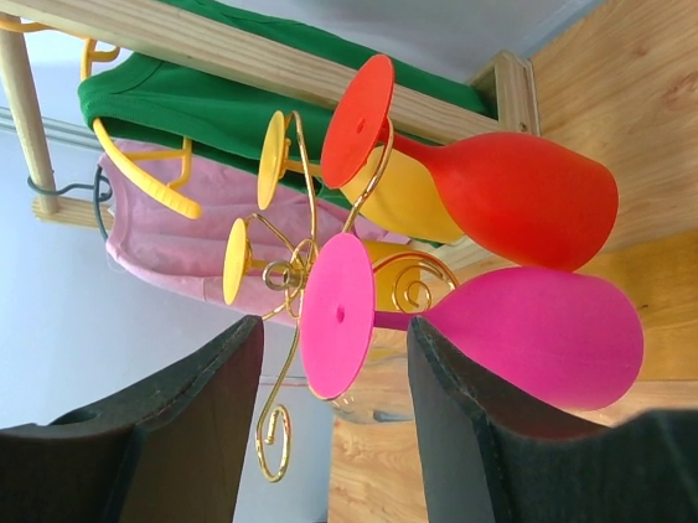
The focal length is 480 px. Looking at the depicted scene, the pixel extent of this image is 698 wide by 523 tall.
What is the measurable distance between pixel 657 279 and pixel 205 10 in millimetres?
525

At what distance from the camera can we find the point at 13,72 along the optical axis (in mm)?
465

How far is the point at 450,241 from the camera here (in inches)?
16.45

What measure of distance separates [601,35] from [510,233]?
0.39 metres

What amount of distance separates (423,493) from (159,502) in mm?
695

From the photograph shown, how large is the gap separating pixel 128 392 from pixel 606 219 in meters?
0.28

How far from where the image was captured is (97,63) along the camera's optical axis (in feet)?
1.40

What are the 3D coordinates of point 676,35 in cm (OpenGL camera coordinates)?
(31.0, 21.4, -44.9)

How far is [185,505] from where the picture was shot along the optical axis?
0.08 m

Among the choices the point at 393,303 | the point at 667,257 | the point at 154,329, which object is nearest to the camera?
the point at 393,303

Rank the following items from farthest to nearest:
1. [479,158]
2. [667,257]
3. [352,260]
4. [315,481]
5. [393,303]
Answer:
[315,481], [667,257], [393,303], [479,158], [352,260]

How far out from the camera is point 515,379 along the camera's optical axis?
9.42 inches

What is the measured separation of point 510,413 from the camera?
7.6cm

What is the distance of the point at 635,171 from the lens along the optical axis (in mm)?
465

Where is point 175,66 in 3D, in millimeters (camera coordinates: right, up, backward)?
(-156, 175, -433)

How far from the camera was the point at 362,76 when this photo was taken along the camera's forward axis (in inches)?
10.71

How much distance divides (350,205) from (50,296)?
0.67m

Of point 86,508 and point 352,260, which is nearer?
point 86,508

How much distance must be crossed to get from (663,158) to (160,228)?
645mm

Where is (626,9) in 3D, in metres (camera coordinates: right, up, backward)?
(0.294, 0.267, -0.504)

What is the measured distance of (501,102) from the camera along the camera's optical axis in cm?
58.7

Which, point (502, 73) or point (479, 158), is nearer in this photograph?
point (479, 158)

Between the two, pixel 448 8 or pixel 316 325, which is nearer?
pixel 316 325
